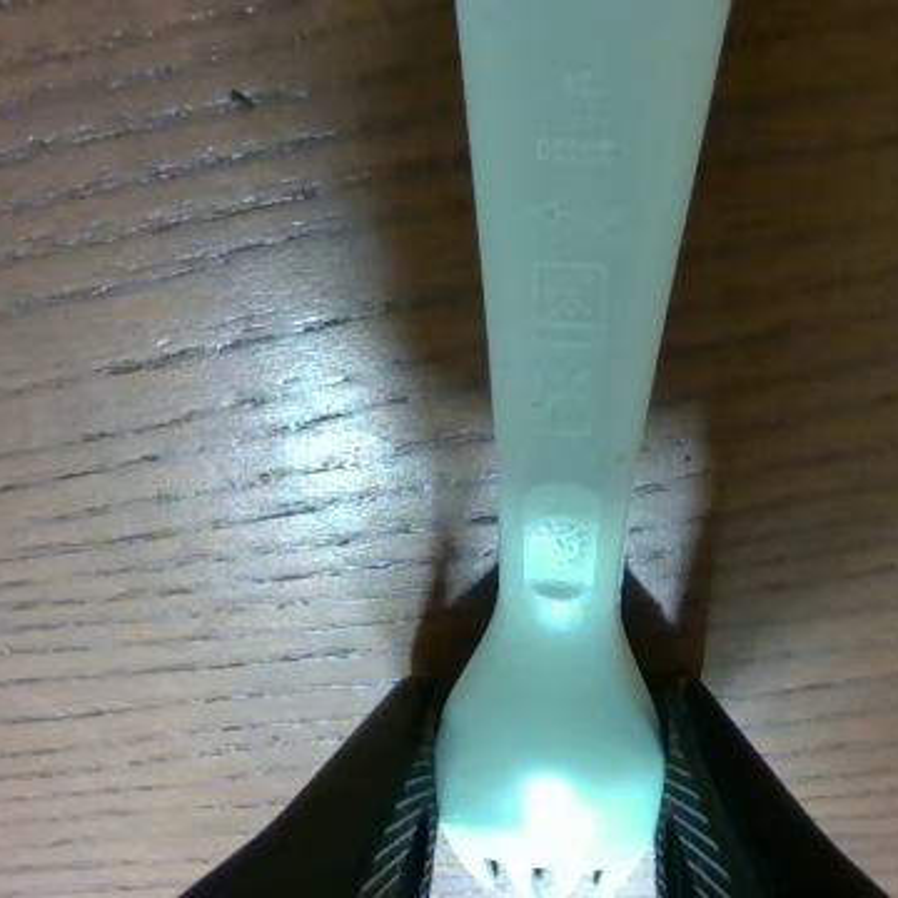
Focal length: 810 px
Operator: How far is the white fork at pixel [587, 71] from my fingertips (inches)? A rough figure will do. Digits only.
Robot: 3
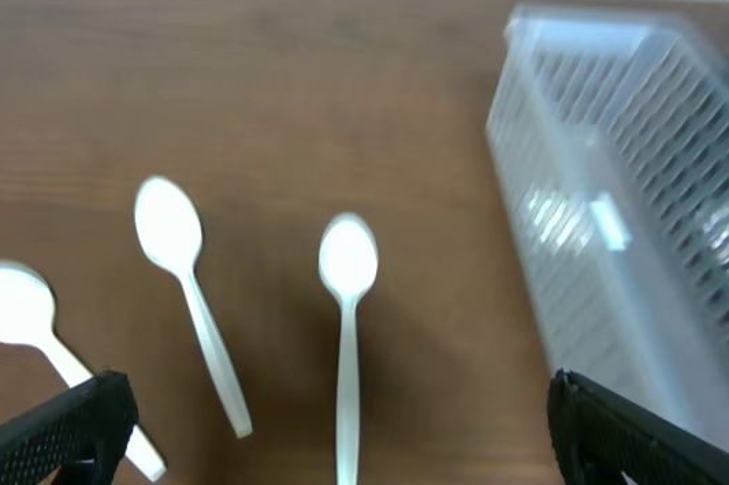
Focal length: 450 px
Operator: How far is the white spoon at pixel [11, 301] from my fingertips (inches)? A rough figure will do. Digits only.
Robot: 10
